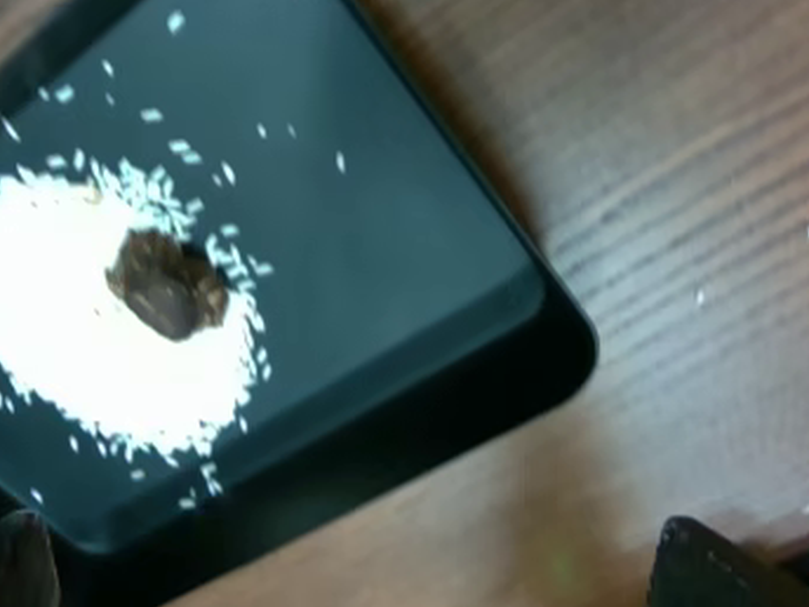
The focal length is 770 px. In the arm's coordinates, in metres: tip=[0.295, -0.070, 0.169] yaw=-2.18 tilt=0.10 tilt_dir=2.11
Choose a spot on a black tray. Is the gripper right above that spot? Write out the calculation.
Black tray: at (431, 339)
Spot straight below the gripper: (373, 118)
Error right in the image ≈ 0.023 m
Error up in the image ≈ -0.086 m
Image right, in the arm's axes = (cos(yaw), sin(yaw)) = (cos(-2.18), sin(-2.18)) = (-0.572, -0.820)
Image up, in the arm's axes = (-sin(yaw), cos(yaw)) = (0.820, -0.572)
Move = error right * image right + error up * image up = 0.023 * (-0.572, -0.820) + (-0.086) * (0.820, -0.572) = (-0.084, 0.030) m
Target = tip + move = (0.295, -0.070) + (-0.084, 0.030) = (0.211, -0.040) m
Length of the move = sqrt((-0.084)^2 + 0.030^2) = 0.089 m
Lined up (within 0.02 m)? 0.089 >= 0.02, so no
